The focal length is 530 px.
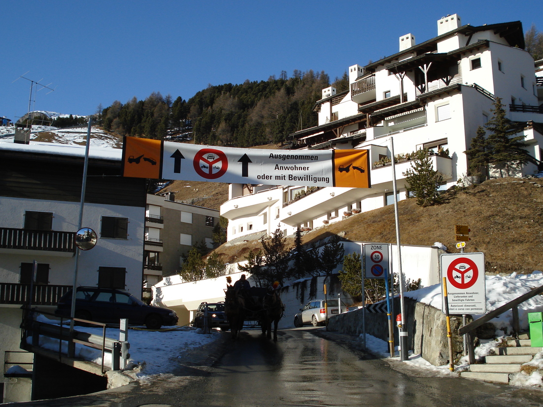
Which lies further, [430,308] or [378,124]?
[378,124]

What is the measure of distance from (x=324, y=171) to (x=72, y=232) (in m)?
16.1

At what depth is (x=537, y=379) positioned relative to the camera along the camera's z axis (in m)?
9.51

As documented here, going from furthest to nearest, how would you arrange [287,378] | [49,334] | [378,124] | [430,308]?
[378,124]
[49,334]
[430,308]
[287,378]

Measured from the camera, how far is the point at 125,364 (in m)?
12.0

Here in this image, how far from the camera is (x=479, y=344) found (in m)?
11.8

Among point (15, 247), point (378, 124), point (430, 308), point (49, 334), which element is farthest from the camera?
point (378, 124)

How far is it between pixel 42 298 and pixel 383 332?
16.1 metres

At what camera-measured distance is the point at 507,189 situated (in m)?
40.0

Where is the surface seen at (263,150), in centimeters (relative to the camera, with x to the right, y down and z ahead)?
(-23, -153, 1527)

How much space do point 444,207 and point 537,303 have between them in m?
28.5

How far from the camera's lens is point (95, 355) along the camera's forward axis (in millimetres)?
13781

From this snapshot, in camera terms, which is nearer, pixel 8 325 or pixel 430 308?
pixel 430 308

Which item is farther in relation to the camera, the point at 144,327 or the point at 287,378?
the point at 144,327

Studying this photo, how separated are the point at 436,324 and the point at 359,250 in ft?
75.1

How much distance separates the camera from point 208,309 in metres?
26.8

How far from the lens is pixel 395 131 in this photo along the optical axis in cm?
5406

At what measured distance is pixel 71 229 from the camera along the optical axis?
27616 millimetres

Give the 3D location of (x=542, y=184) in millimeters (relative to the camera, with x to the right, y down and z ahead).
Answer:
(20711, -1458, 40272)

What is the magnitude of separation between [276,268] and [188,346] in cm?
2570

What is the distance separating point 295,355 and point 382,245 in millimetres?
4689

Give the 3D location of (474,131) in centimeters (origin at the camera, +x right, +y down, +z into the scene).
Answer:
(1776, -635, 4636)

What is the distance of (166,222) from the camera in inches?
2579
